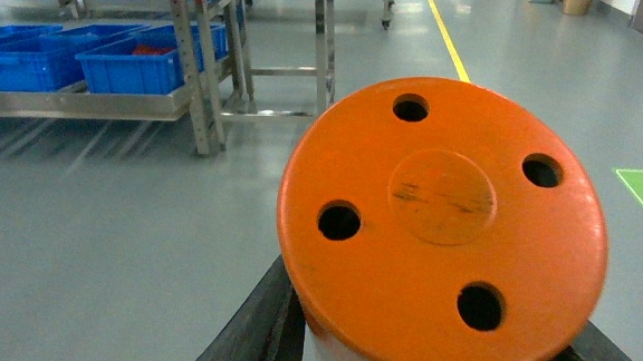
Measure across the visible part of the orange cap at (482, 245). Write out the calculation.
Actual size ≈ 4.8 cm
Endpoints: (286, 172), (599, 289)
Size in pixels = sqrt((599 - 286)^2 + (289 - 172)^2) = 334 px
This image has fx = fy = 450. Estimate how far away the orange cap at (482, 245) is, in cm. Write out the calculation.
Depth = focal length * actual size / size in pixels = 450 * 4.8 / 334 = 6.5 cm
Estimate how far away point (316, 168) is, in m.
0.07
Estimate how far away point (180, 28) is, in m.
1.65
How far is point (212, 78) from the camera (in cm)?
185.0
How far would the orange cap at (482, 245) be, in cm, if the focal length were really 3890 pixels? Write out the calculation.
Depth = focal length * actual size / size in pixels = 3890 * 4.8 / 334 = 55.9 cm
